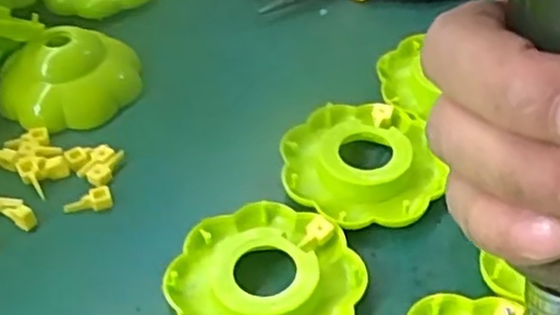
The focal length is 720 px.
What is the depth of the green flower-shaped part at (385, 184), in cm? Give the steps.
Edges: (281, 168), (447, 168)
Physical span ≈ 8.4 cm
Span in pixels = 447 - 281 = 166 px
Depth = focal length · physical span / span in pixels = 720 · 8.4 / 166 = 36.4 cm
